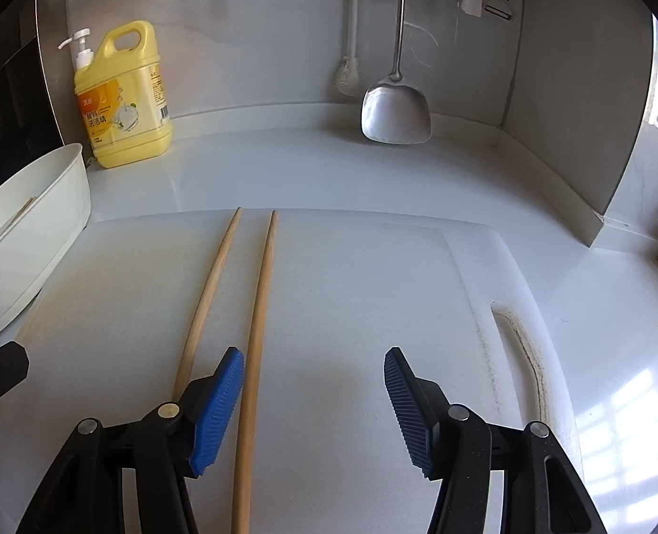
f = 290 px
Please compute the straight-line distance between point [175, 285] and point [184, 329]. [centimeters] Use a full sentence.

distance from point [175, 285] to point [184, 329] is roughly 3.7 centimetres

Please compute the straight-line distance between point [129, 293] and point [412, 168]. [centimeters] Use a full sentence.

distance from point [129, 293] to point [412, 168] is roughly 30.7 centimetres

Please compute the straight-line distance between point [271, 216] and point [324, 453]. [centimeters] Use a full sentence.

distance from point [271, 216] to point [324, 453] is roughly 17.0 centimetres

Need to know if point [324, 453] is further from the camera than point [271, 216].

no

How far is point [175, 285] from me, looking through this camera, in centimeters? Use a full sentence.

The estimated depth of point [175, 285] from the camera is 16.8 centimetres.

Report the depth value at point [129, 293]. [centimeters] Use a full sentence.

From the look of it, point [129, 293] is 16.1 centimetres from the camera.

